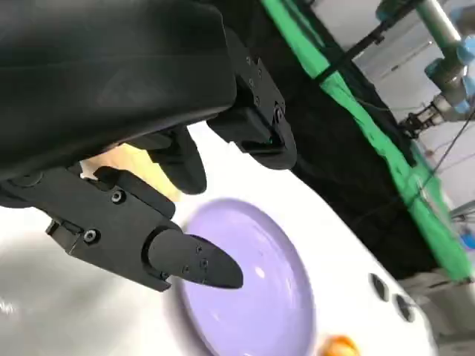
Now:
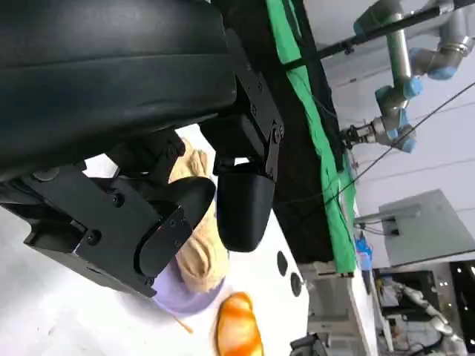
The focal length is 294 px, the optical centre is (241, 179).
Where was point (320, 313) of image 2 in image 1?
[447, 332]
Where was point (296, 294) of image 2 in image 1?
[409, 320]
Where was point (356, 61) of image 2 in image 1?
[391, 48]
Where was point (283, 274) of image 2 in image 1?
[385, 300]
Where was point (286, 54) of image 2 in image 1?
[314, 67]
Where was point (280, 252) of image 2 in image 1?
[372, 274]
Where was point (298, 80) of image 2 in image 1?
[334, 87]
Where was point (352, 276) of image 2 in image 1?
[470, 281]
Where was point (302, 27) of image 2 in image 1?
[323, 37]
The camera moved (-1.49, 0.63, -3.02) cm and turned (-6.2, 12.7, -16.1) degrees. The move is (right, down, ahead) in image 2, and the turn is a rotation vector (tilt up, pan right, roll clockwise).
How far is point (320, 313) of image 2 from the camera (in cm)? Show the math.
In image 1: (447, 332)
Lens distortion: small
With the camera's turn undone = (447, 332) rotated by (6.2, -12.7, 16.1) degrees = (318, 316)
Disparity in y = 316 - 313 = 3 px, too small to triangulate
Depth by eye ~ 139.3 cm
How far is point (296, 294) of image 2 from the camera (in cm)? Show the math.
In image 1: (409, 320)
Lens distortion: small
With the camera's turn undone = (409, 320) rotated by (6.2, -12.7, 16.1) degrees = (292, 301)
Disparity in y = 301 - 294 = 7 px, too small to triangulate
Depth by eye ~ 68.9 cm
